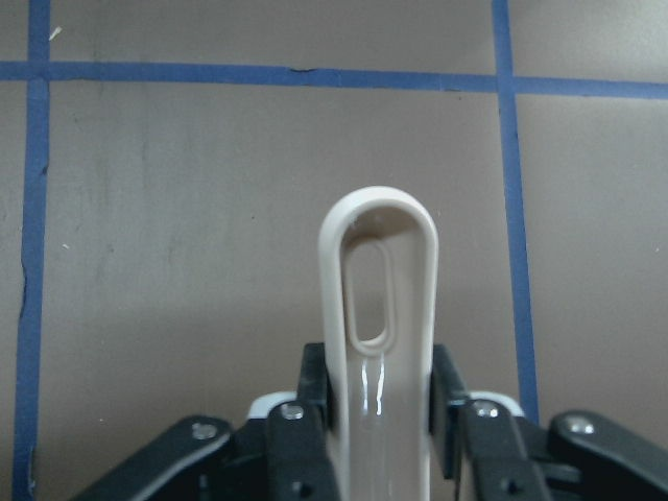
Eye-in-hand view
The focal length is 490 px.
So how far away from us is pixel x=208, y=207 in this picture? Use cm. 23.8 cm
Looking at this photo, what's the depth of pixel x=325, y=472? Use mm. 81 mm
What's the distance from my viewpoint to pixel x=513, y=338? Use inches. 9.8 in
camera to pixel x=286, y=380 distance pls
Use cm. 23.3 cm
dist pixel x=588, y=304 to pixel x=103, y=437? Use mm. 246 mm
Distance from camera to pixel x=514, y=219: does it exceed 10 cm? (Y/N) Y
